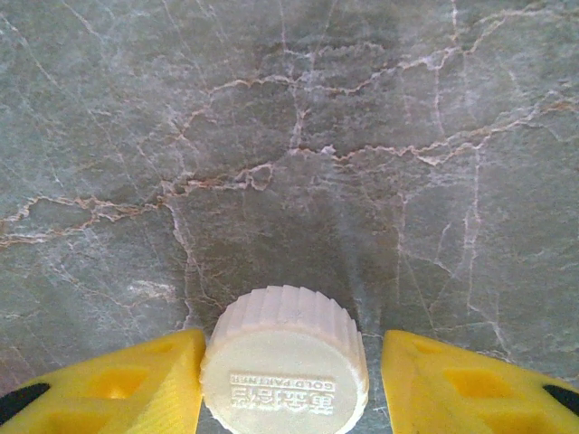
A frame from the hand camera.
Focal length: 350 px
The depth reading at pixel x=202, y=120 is 78 mm.
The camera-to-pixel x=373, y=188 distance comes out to 80 mm.
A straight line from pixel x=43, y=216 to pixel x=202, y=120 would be 50 mm long.
